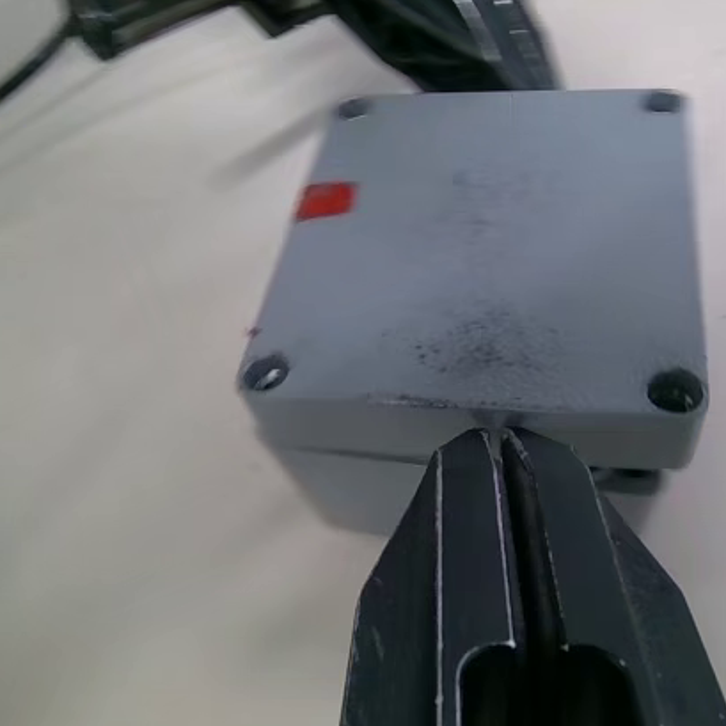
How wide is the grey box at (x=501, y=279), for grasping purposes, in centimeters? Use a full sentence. The span of the grey box at (x=501, y=279) from edge to edge is 7.0 cm.
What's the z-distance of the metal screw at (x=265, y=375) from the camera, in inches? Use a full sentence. From the viewpoint of this photo, the metal screw at (x=265, y=375) is 4.3 in away.
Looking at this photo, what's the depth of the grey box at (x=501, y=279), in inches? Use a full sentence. The range from the camera to the grey box at (x=501, y=279) is 4.5 in.
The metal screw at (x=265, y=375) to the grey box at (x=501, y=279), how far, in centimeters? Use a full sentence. The grey box at (x=501, y=279) lies at a distance from the metal screw at (x=265, y=375) of about 4.1 cm.
